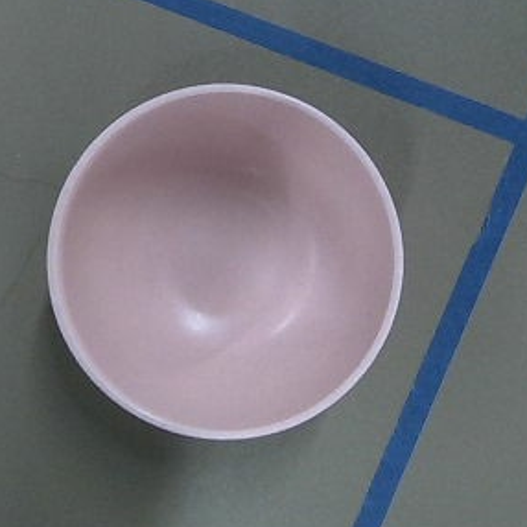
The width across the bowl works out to 126mm.
